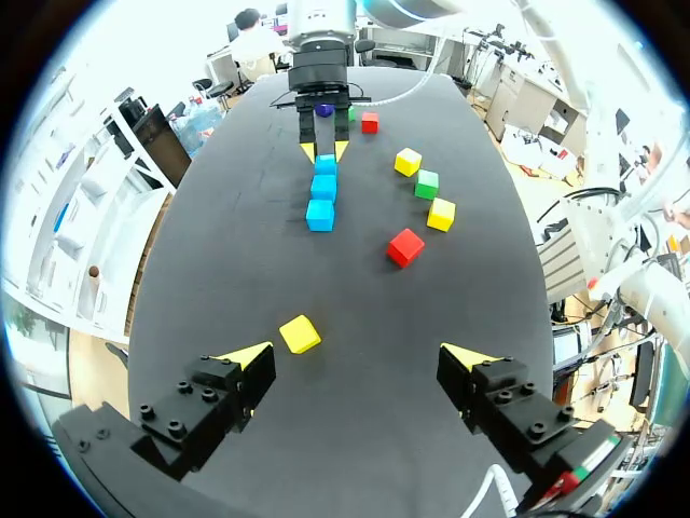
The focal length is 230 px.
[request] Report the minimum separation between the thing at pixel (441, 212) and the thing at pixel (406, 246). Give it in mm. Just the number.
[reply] 39
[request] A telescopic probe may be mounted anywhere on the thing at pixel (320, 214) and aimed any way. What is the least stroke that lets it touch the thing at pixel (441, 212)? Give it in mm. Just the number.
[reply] 123
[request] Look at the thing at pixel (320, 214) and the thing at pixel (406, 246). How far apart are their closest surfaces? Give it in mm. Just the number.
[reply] 75
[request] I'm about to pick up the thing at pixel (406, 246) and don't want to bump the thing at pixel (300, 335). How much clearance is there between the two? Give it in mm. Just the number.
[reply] 122
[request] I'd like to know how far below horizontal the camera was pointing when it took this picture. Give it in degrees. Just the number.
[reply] 66
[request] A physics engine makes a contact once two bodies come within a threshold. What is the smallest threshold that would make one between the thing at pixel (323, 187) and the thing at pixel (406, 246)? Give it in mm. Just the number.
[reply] 101
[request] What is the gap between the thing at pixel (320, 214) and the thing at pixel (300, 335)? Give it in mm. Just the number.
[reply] 116
